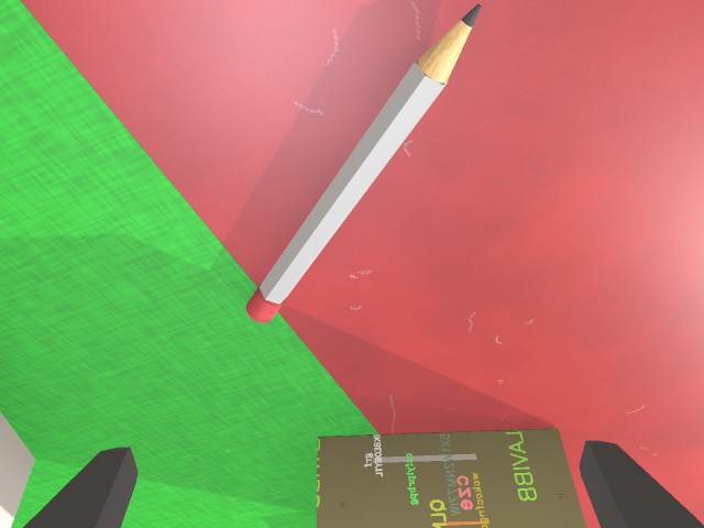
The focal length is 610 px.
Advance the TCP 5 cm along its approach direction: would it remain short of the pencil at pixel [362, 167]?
Yes.
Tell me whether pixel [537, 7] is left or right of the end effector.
Right.
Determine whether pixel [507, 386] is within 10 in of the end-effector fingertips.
Yes.
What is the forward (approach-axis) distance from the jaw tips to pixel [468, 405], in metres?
0.106 m.
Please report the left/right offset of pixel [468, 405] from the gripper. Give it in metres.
Right 0.047 m.
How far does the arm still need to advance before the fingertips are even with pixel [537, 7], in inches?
2.6 in.
